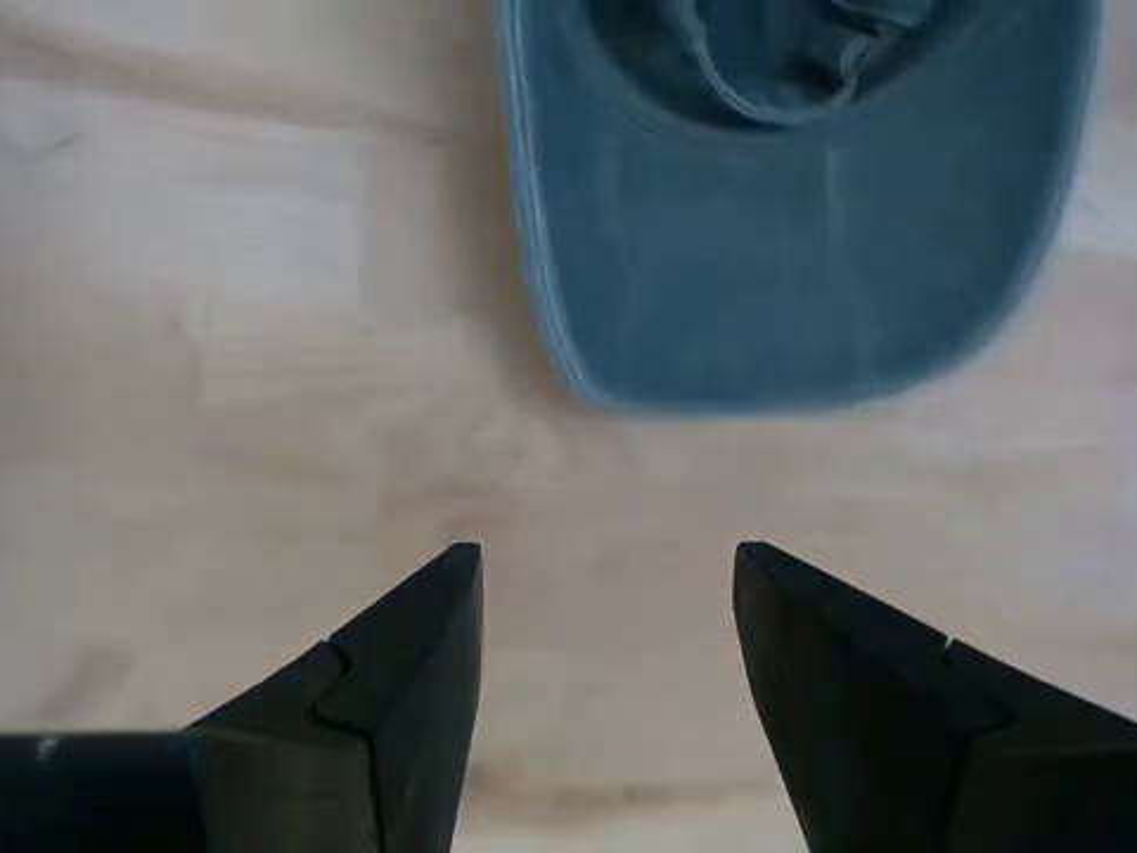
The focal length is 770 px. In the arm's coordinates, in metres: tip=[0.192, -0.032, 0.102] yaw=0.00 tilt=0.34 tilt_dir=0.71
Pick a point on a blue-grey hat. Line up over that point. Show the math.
Blue-grey hat: pixel (789, 216)
Spot straight below the gripper: (468, 450)
Gap right in the picture: about 0.093 m
Gap up in the picture: about 0.066 m
Picture right, in the arm's axes = (cos(yaw), sin(yaw)) = (cos(0.00), sin(0.00)) = (1.000, 0.000)
Picture up, in the arm's axes = (-sin(yaw), cos(yaw)) = (0.000, 1.000)
Move = gap right * picture right + gap up * picture up = 0.093 * (1.000, 0.000) + 0.066 * (0.000, 1.000) = (0.093, 0.066) m
New position = tip + move = (0.192, -0.032) + (0.093, 0.066) = (0.285, 0.034) m
Distance to move = sqrt(0.093^2 + 0.066^2) = 0.114 m
Already lined up (within 0.02 m)? 0.114 >= 0.02, so no
